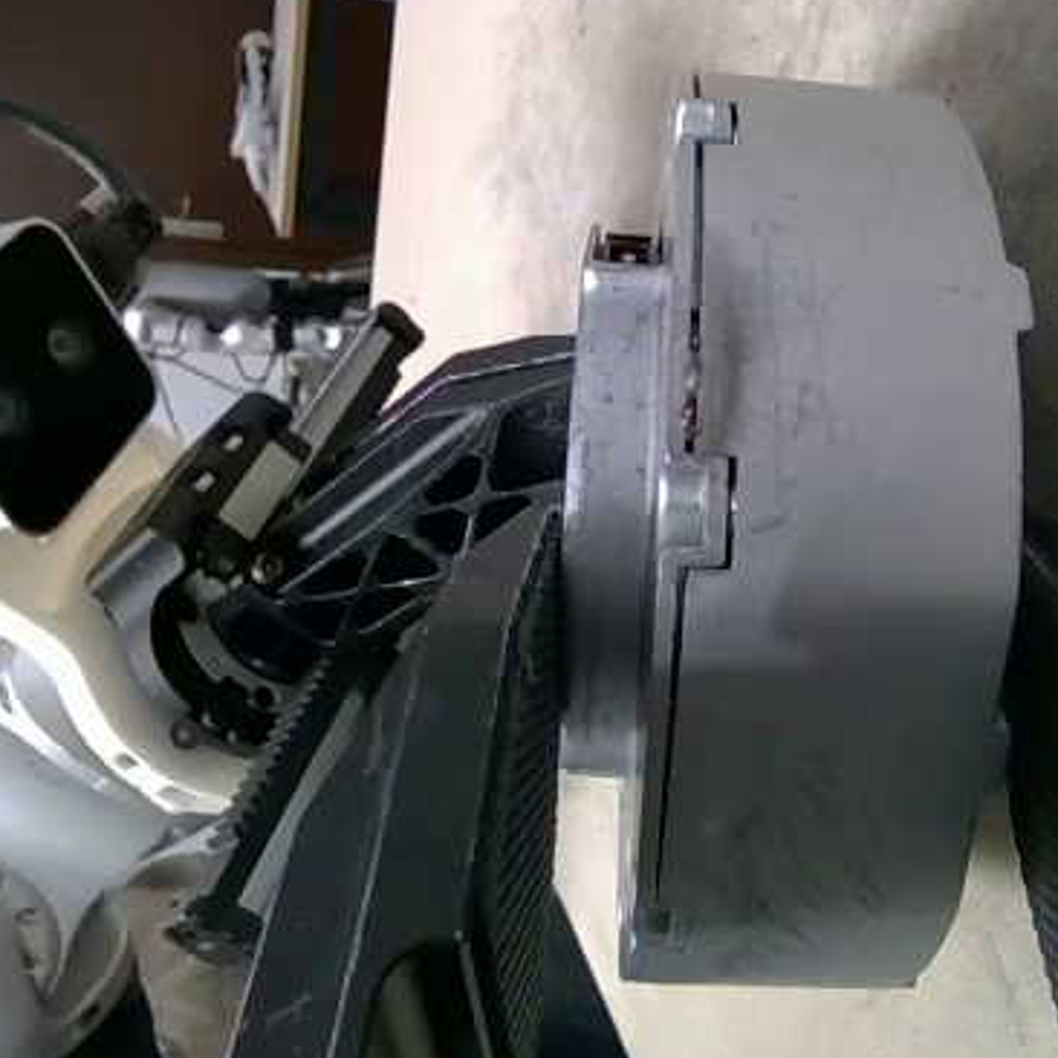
The motor housing at (848,553) — real length?
Answer: 72 millimeters or so.
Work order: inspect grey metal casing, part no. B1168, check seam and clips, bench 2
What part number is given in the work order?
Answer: B1168
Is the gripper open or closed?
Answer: Open, with its fingers apart
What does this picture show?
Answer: A large grey metal part sits between black gripper fingers over a pale surface, with white robot equipment off to the left.
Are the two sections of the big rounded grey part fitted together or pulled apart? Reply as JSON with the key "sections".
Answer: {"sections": "fitted together"}
